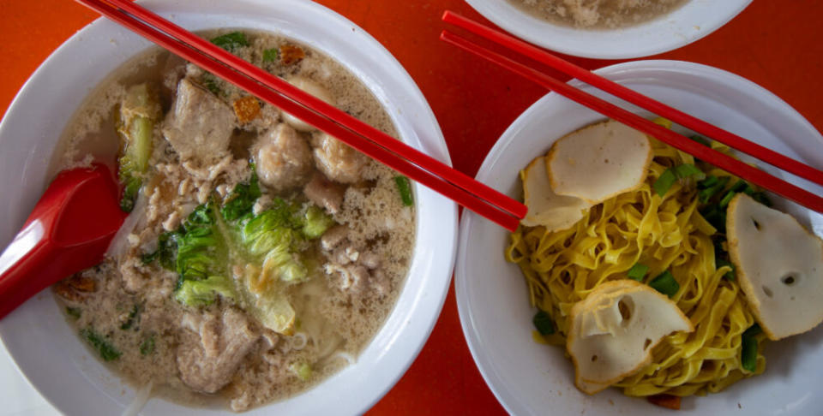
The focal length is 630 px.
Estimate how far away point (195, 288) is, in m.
0.250
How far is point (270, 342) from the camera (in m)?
0.255
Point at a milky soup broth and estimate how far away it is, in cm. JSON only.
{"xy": [237, 228], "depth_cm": 25.4}
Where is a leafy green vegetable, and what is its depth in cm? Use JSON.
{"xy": [242, 254], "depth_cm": 25.4}
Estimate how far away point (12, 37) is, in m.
0.280
